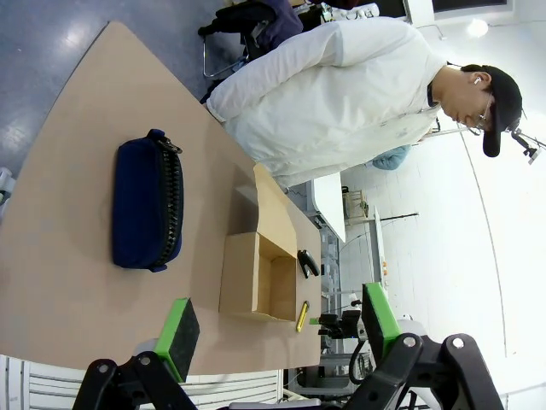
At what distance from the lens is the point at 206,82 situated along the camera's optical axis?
7.180 ft

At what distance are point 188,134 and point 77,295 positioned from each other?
417mm

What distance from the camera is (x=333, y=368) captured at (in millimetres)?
2739

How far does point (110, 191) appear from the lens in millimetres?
442

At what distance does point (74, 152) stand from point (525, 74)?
5301 mm

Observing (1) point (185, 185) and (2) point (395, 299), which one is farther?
(2) point (395, 299)

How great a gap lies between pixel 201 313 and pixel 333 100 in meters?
0.607

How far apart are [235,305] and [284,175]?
501 mm

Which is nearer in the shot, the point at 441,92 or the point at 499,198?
the point at 441,92

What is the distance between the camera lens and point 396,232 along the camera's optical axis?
4.361 meters

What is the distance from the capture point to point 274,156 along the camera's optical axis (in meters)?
0.920

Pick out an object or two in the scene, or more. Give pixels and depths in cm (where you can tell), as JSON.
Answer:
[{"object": "pencil case", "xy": [148, 206], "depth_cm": 42.7}, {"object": "stapler", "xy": [307, 263], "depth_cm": 112.2}, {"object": "box", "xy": [259, 274]}]

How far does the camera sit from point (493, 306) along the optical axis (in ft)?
10.808

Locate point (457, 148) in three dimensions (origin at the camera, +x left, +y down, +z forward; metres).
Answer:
(-2.903, -0.969, 4.233)

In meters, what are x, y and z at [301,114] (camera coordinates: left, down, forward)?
(-0.072, -0.255, 0.798)

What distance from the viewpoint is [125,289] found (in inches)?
17.33

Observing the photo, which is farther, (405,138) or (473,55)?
(473,55)

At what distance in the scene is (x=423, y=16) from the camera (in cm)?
373.7
